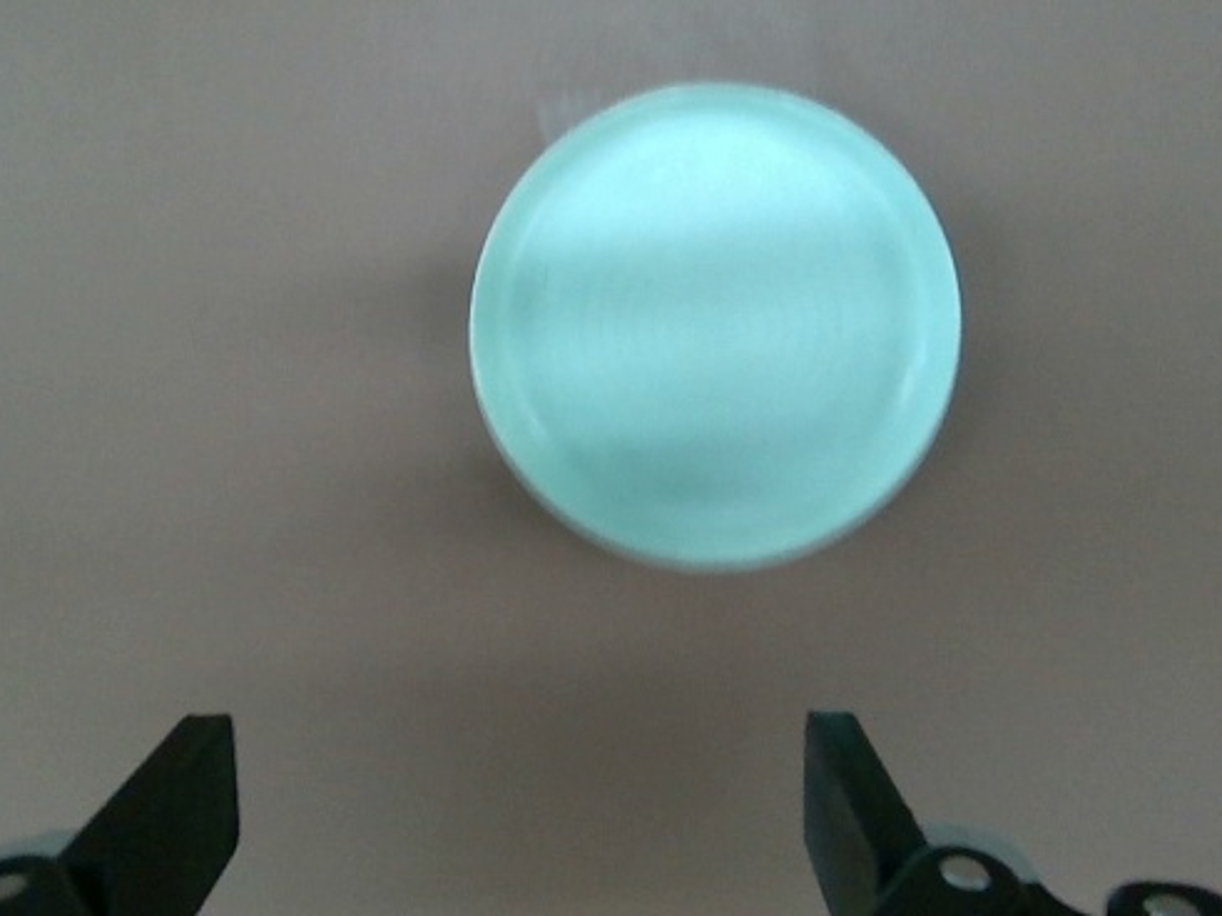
### Determine the physical width of the green plate. Measure in centimetres. Just the number.
18.8

### I want to know how far the green plate is from the camera. Measure in centimetres. Just the number.
37.3

